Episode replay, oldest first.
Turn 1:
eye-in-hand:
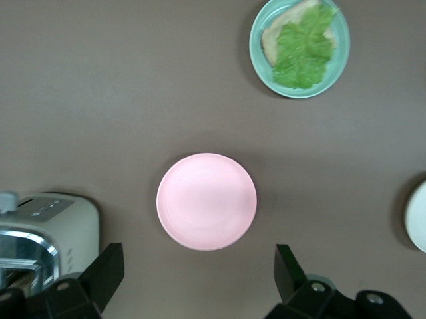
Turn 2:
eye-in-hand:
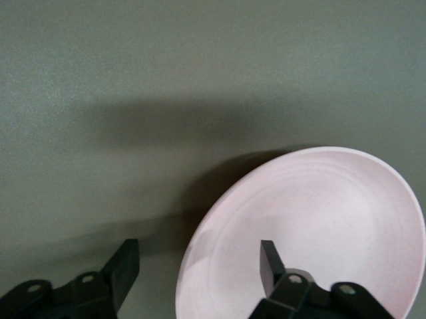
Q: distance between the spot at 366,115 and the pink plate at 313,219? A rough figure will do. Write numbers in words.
Ten centimetres

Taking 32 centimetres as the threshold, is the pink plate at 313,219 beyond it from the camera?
No

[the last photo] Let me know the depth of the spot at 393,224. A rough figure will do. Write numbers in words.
Twenty-one centimetres

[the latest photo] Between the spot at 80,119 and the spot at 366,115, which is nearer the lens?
The spot at 80,119

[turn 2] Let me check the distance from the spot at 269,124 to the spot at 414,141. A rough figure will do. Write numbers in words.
Fifteen centimetres

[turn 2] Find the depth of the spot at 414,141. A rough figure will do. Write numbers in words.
Twenty-three centimetres

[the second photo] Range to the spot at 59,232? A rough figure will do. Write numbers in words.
Seventeen centimetres

